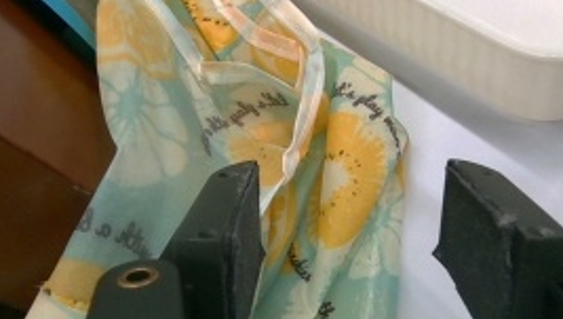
Question: What's the distance from my viewpoint to the spot at (420, 303), in inches? Use a full sentence.
Answer: The estimated depth of the spot at (420, 303) from the camera is 5.5 inches.

Question: ok so the spot at (298, 17) and the spot at (532, 271), which one is further away from the camera in this shot
Use a full sentence.
Answer: Between the spot at (532, 271) and the spot at (298, 17), the one that lies farther from the camera is the spot at (298, 17).

Question: Along the viewing direction, how far away is the spot at (555, 15), in inches? Use a full sentence.
Answer: From the lens, the spot at (555, 15) is about 7.1 inches away.

Question: Measure the spot at (532, 271) to the spot at (325, 43), straight line. (Unit: inches) Use a full sentence.
Answer: The distance separating the spot at (532, 271) and the spot at (325, 43) is roughly 4.5 inches.

